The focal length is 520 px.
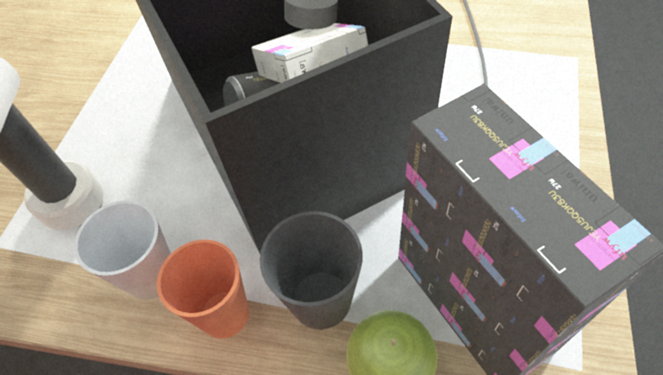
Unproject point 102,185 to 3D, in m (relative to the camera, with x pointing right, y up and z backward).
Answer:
(-0.264, 0.002, -0.599)

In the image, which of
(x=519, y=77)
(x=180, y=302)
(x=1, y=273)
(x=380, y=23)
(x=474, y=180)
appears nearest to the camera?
(x=474, y=180)

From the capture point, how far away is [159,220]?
0.57 meters

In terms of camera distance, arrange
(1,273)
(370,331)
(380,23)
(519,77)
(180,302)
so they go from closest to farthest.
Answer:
(370,331), (180,302), (380,23), (1,273), (519,77)

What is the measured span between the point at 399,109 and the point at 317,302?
0.18 metres

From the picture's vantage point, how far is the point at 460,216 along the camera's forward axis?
350 millimetres

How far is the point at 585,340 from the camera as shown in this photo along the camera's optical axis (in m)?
0.47

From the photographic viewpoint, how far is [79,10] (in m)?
0.78

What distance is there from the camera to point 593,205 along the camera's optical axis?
11.91 inches

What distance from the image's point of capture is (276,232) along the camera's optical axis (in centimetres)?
44.1

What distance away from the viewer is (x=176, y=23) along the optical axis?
0.62m

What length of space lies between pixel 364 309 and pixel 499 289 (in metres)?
0.18

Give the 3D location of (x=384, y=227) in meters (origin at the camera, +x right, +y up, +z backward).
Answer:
(0.055, -0.042, -0.545)

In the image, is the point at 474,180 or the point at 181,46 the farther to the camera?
the point at 181,46

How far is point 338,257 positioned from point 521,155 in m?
0.21

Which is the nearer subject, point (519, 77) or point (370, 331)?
point (370, 331)

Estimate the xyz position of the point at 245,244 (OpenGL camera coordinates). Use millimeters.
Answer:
(-90, -60, -545)

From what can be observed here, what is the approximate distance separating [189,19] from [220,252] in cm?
32.0

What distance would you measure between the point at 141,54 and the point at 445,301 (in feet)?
1.73

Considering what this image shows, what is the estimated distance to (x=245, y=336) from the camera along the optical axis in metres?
0.49

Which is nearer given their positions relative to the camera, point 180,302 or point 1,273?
point 180,302

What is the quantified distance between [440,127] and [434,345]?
191mm

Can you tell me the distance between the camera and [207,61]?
26.88 inches
